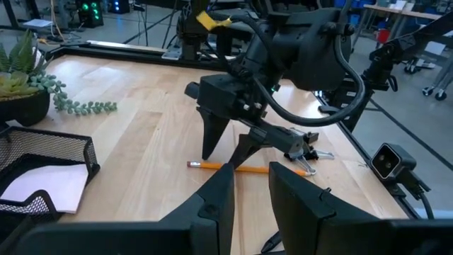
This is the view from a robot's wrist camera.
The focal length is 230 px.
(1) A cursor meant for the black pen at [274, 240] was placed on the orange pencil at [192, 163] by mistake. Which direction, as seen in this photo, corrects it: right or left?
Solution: right
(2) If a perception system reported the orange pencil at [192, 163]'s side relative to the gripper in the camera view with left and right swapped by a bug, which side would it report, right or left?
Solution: right
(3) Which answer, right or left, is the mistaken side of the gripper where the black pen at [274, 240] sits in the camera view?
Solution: left
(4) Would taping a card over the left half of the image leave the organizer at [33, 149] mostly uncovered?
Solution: no
